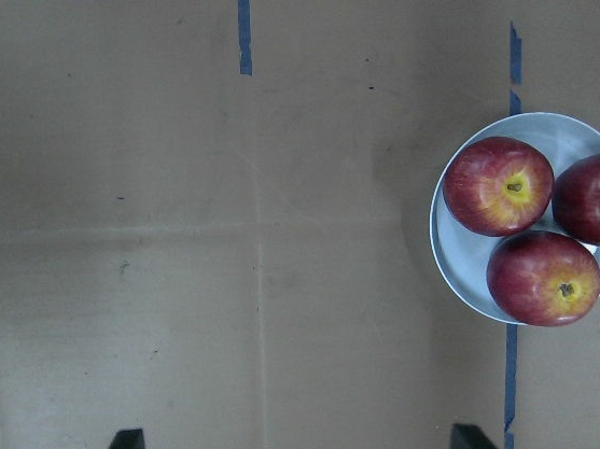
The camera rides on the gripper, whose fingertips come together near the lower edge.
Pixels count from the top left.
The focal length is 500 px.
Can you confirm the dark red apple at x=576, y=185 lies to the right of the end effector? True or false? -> True.
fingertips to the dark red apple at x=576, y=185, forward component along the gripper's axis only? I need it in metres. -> 0.244 m.
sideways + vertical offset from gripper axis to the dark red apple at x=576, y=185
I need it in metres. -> 0.241 m to the right / 0.094 m up.
